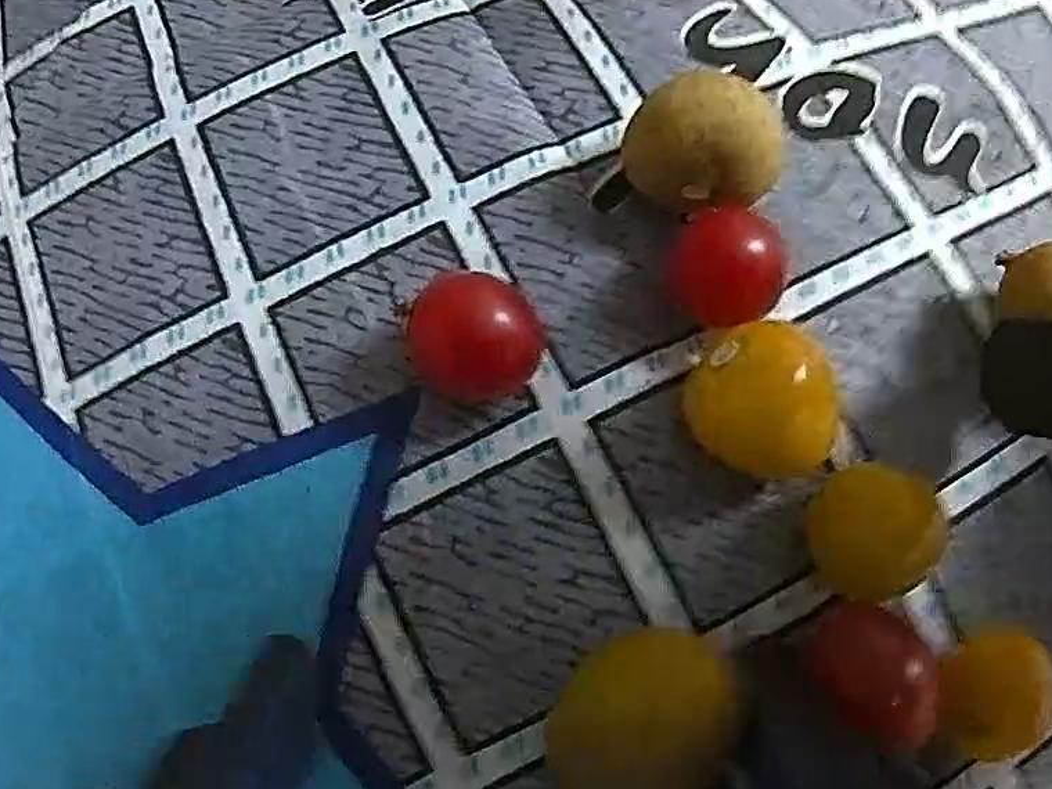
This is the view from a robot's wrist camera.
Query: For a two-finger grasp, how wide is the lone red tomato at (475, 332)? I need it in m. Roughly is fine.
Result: 0.02 meters
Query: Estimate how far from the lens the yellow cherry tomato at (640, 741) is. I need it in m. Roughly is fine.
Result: 0.10 meters
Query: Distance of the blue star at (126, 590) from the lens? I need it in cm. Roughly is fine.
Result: 13 centimeters
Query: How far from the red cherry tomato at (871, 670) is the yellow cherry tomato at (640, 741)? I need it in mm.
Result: 33 millimeters
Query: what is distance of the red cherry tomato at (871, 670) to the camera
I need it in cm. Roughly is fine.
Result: 11 centimeters
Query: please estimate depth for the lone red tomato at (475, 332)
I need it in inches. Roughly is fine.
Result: 5 inches
